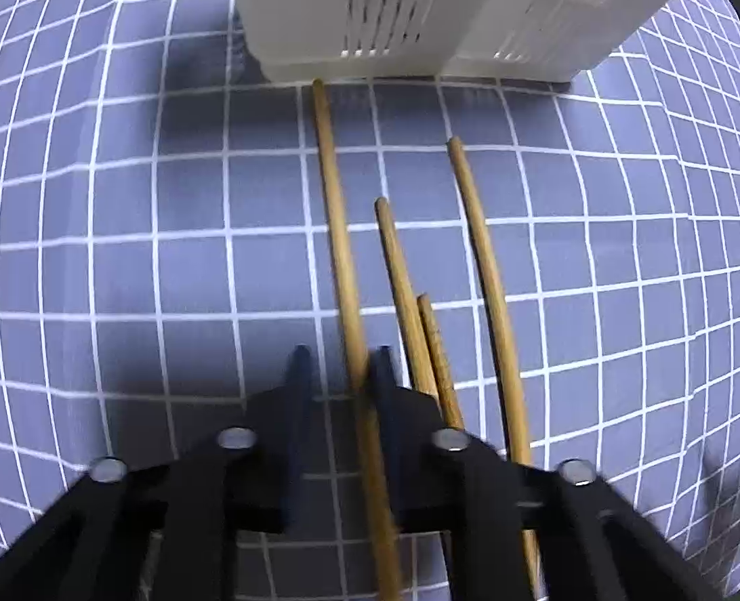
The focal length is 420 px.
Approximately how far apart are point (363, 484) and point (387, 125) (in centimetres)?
12.5

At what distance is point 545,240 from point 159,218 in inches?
5.43

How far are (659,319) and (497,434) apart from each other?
90 mm

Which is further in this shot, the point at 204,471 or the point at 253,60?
the point at 253,60

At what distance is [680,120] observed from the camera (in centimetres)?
16.0

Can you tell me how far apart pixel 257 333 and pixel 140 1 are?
154 mm

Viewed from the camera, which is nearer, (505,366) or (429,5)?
(429,5)

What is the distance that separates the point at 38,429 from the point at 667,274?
0.880 feet

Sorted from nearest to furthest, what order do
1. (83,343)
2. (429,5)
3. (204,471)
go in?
(204,471) → (429,5) → (83,343)

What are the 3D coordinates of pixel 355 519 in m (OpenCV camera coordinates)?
(-0.004, 0.077, 0.132)

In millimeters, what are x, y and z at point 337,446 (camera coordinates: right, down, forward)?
(-10, 49, 132)

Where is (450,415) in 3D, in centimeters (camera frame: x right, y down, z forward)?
(2.7, 3.8, 13.3)

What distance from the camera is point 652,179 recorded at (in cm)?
15.2

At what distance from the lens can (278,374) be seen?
13.1 centimetres

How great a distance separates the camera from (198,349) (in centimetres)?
12.8

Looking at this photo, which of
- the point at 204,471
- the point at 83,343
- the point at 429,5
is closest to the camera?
the point at 204,471

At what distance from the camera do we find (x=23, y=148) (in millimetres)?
119

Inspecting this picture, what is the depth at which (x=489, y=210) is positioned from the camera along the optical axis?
14.1cm

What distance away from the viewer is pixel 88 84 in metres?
0.12

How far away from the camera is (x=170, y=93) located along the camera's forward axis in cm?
12.8

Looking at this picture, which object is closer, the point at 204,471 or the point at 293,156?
the point at 204,471

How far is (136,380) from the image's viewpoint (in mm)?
124

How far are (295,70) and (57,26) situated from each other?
5.11 inches
